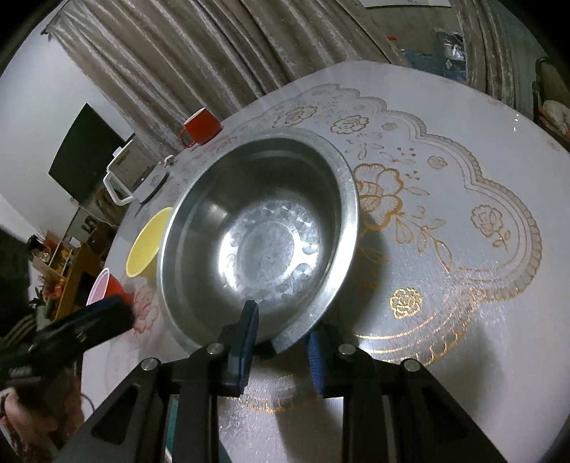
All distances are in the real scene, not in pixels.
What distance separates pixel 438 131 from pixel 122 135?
2.169m

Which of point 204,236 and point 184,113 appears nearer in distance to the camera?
point 204,236

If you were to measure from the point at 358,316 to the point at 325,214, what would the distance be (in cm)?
7.4

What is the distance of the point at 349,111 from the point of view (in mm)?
278

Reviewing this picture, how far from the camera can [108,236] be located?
1978mm

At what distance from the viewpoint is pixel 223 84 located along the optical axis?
48.89 inches

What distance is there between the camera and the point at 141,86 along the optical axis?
42.76 inches

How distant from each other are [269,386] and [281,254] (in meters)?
0.099

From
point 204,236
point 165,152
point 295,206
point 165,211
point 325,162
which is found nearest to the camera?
point 325,162

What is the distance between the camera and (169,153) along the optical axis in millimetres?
1591

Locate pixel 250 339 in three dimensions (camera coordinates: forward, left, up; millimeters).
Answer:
(90, 13, -40)

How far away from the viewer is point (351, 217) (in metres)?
0.102

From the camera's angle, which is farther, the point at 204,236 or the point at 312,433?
the point at 204,236

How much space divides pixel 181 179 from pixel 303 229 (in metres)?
0.414

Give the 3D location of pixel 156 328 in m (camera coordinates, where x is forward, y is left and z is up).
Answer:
(0.223, 0.150, -0.097)

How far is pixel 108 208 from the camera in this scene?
5.838ft

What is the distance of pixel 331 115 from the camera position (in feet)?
0.960
